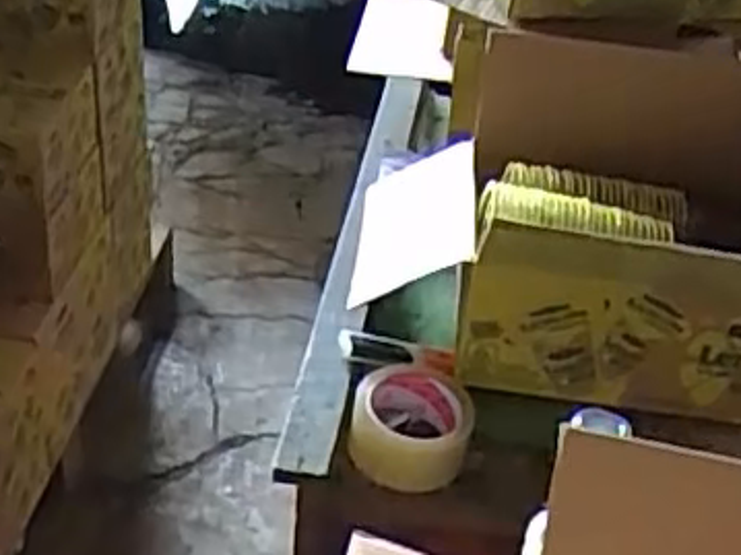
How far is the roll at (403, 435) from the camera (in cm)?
95.4
